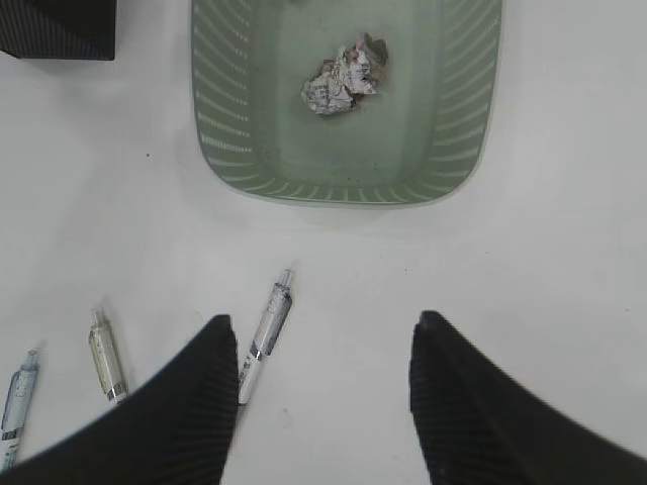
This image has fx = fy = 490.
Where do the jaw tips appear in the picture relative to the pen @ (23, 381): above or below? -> In the picture, the jaw tips are above the pen @ (23, 381).
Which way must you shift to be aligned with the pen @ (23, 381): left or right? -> I'm going with left.
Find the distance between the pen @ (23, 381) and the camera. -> The pen @ (23, 381) sits about 34 centimetres away.
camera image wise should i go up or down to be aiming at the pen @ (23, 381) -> Move down in the image.
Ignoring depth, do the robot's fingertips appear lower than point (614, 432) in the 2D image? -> No.
